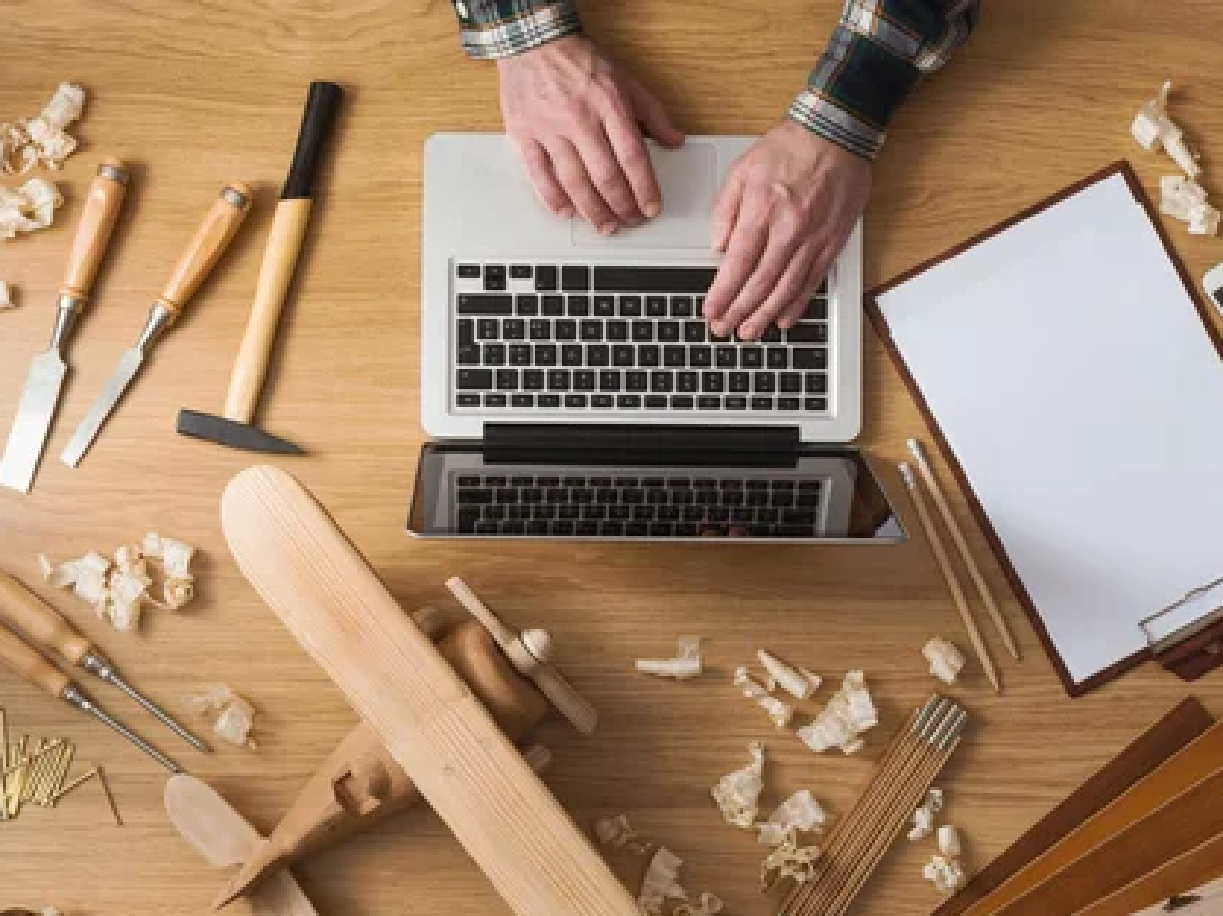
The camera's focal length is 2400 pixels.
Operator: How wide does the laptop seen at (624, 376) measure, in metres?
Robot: I'd estimate 0.309 m.
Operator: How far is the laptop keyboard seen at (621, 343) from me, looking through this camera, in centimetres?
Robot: Looks like 168.6 cm.
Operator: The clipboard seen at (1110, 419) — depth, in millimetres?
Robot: Looks like 1718 mm.
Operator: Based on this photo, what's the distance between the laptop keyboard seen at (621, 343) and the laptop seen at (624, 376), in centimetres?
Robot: Just about 2.3 cm.
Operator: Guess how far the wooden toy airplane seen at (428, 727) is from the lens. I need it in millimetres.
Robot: It's 1548 mm away.
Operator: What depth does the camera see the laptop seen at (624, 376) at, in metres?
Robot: About 1.682 m from the camera.
